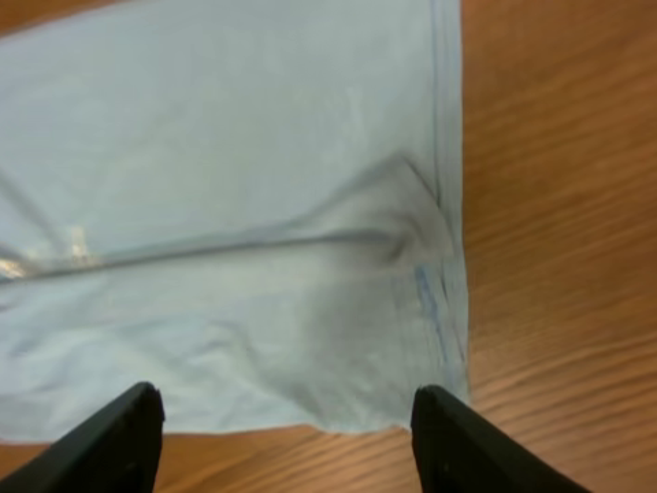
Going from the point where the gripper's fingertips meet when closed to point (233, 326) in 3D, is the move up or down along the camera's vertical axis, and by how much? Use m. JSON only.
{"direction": "down", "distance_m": 0.022}

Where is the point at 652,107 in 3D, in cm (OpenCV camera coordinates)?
(17.3, -7.5, 25.4)

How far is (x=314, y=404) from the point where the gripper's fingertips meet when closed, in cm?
23.6

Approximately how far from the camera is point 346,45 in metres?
0.260

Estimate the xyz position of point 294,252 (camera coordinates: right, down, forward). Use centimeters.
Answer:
(-2.3, 0.4, 29.2)

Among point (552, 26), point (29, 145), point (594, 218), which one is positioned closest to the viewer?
point (552, 26)

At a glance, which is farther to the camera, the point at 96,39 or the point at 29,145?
the point at 29,145

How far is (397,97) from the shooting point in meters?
0.264

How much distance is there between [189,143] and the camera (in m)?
0.281

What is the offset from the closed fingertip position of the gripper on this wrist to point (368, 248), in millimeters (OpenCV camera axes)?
(34, -33, 192)

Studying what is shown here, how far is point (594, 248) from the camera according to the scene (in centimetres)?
27.4

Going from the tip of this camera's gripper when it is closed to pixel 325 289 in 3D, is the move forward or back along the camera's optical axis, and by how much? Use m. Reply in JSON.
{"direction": "forward", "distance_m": 0.202}

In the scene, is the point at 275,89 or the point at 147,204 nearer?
the point at 275,89

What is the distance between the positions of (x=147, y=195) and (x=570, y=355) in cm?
29.2

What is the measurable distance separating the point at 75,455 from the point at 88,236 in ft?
0.923

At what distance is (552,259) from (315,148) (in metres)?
0.157

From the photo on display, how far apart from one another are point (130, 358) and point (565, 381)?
30.0 cm

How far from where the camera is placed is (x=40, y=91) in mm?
281

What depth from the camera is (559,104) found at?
0.257 metres

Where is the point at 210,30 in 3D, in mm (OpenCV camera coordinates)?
(-73, -132, 264)

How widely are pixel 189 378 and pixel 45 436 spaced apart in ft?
0.489

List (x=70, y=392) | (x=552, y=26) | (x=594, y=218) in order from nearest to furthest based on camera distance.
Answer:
(x=552, y=26) → (x=594, y=218) → (x=70, y=392)

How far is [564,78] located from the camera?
0.254m

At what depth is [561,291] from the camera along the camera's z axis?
282mm

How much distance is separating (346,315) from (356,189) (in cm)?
8.4

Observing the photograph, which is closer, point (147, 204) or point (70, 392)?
point (147, 204)

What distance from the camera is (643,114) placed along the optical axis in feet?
0.836
